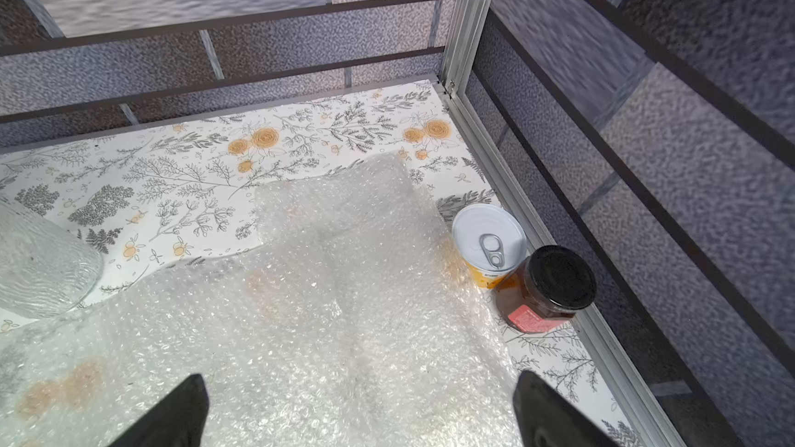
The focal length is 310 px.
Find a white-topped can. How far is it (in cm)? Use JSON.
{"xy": [486, 231], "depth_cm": 32.4}
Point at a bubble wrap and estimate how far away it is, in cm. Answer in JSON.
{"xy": [333, 331], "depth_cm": 30.9}
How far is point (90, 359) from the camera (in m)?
0.306
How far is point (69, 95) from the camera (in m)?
0.454
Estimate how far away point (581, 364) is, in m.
0.312
